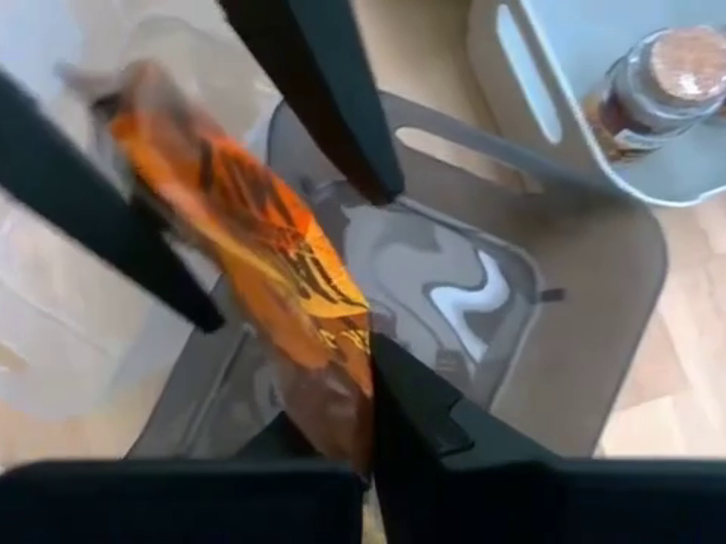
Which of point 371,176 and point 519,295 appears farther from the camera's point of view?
point 519,295

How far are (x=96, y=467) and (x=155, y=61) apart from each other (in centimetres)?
27.8

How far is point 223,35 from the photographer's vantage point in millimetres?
259

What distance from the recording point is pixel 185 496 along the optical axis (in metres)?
0.034

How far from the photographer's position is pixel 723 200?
0.819 feet

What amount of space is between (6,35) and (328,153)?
27.6 cm

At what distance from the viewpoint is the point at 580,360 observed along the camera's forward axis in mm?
170

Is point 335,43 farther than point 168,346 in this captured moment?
No

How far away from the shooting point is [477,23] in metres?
0.233

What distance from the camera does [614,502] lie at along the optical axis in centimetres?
3.7

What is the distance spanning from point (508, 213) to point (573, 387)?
0.279ft

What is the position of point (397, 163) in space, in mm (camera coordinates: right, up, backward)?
(6, 20, -92)

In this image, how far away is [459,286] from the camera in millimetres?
243

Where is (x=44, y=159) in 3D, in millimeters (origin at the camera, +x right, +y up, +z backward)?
(-47, 17, -67)

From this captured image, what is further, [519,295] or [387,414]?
[519,295]

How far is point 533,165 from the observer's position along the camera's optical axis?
175 millimetres

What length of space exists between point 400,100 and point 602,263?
0.092m

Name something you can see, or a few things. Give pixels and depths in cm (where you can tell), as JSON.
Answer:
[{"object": "grey bin", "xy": [587, 340], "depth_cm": 17.1}, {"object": "orange taco seasoning packet", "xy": [262, 234]}]
